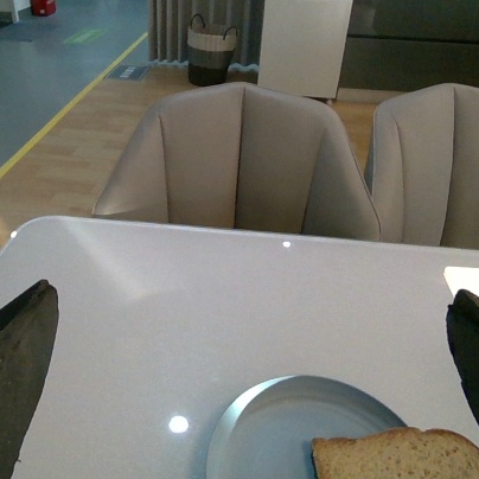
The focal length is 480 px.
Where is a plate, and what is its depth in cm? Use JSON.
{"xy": [261, 438], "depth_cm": 44.0}
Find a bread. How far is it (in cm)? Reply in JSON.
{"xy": [398, 452], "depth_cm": 39.6}
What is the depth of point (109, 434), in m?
0.448
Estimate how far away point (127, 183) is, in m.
0.802
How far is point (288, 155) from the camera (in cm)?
81.2
